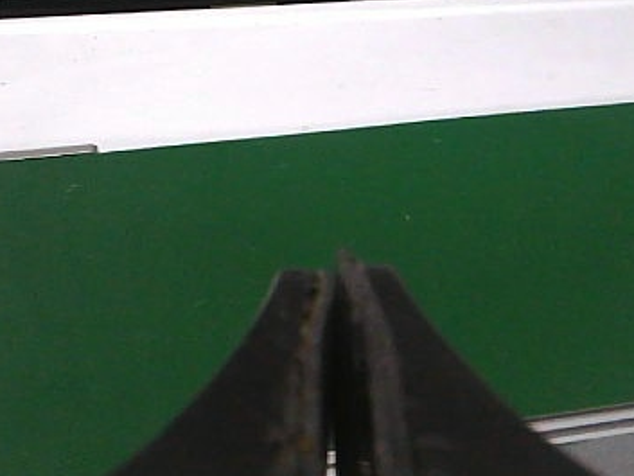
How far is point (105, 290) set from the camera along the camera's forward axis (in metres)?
0.35

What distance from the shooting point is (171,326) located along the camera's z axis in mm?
338

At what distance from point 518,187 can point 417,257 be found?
62mm

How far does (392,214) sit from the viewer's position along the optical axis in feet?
1.23

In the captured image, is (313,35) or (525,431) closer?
(525,431)

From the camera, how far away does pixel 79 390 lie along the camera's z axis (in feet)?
1.05

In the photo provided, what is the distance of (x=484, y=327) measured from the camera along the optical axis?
34.3 centimetres

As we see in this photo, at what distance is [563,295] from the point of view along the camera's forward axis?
1.158ft

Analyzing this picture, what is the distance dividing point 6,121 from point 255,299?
0.740 feet

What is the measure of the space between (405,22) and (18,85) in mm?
242

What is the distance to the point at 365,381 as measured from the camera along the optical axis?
9.8 centimetres

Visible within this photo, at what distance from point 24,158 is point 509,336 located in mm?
217

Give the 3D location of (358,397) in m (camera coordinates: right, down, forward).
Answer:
(0.005, 0.018, 0.105)

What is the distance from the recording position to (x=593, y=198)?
385 mm

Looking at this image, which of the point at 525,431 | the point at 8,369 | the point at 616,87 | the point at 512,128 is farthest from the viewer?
the point at 616,87

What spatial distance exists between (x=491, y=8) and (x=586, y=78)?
0.08 meters

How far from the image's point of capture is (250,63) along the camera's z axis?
20.89 inches

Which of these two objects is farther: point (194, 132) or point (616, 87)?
point (616, 87)

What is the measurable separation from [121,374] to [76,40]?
0.28 m

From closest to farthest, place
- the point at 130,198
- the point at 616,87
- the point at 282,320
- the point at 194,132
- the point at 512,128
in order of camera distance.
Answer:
the point at 282,320 < the point at 130,198 < the point at 512,128 < the point at 194,132 < the point at 616,87

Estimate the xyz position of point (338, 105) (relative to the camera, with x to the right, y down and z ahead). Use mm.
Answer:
(13, -78, 512)

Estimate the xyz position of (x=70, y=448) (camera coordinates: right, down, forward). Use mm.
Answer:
(-82, 69, 308)

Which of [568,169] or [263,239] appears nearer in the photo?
[263,239]
